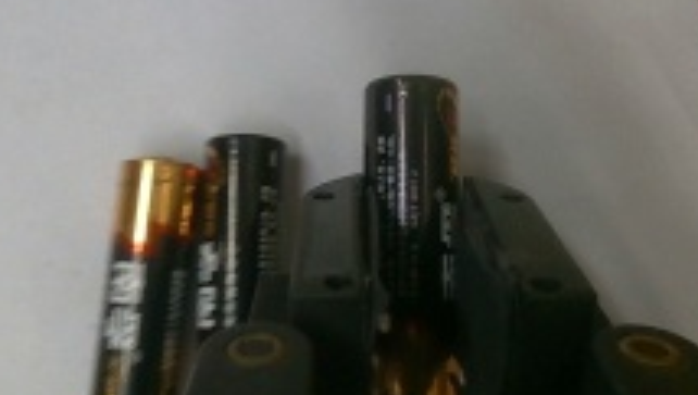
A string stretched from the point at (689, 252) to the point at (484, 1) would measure 61 mm.
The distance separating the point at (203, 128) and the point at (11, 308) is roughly 48 mm.
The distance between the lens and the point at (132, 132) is 132 mm.
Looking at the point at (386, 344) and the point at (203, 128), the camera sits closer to the point at (386, 344).
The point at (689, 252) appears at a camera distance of 131 mm.
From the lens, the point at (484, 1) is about 137 mm away.
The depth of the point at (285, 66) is 134 mm.
